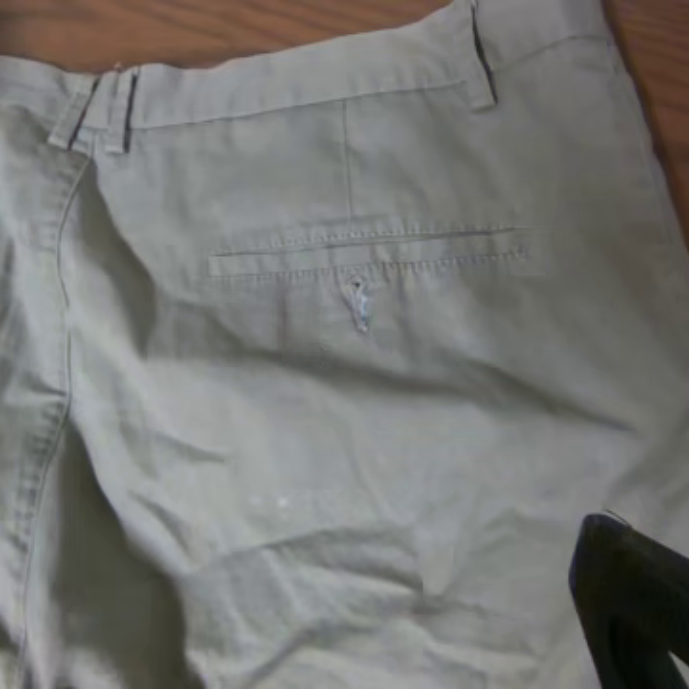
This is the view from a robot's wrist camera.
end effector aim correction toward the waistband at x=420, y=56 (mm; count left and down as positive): -70, -73
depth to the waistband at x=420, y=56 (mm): 284
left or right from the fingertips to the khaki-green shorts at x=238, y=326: left
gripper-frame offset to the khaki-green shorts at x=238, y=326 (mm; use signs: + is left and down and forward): 13, 41, 191
